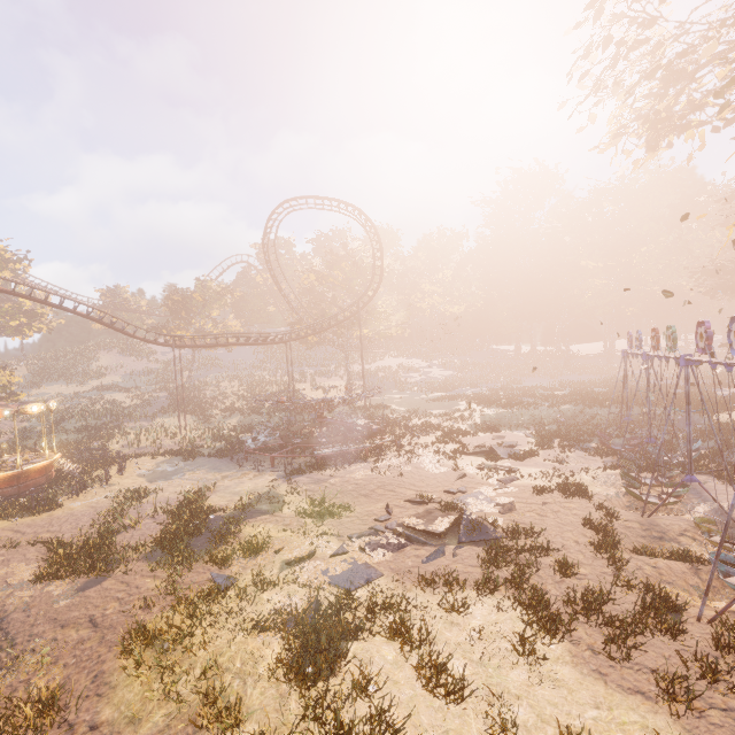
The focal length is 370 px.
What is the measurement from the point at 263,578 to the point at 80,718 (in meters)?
4.74

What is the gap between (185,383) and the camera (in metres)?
55.3

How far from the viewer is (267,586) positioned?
1086cm

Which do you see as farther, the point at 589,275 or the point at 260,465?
the point at 589,275

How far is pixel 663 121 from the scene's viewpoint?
21.0 m

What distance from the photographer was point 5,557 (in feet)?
45.6

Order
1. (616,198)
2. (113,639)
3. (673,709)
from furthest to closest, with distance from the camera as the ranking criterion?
1. (616,198)
2. (113,639)
3. (673,709)

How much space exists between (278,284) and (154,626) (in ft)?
121

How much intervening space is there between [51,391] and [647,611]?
65.6 metres

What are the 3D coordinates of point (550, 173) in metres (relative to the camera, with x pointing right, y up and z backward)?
(35.39, 37.39, -71.00)

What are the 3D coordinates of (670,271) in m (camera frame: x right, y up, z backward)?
(50.64, 16.05, -61.50)

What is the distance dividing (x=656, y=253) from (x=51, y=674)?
84.2 meters

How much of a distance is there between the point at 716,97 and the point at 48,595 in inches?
1091

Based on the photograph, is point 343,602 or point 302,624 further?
point 343,602

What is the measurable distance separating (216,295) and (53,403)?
29.7 metres

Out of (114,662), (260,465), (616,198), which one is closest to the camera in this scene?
(114,662)

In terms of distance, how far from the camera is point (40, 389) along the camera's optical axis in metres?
51.0

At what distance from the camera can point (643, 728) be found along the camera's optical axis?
6578mm

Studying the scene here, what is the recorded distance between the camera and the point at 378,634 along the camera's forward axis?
8.88 meters

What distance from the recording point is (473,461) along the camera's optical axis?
2275cm

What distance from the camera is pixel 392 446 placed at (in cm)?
2606

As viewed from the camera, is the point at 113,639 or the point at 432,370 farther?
the point at 432,370

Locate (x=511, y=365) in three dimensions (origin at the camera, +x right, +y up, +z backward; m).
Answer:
(27.23, 0.33, -69.44)
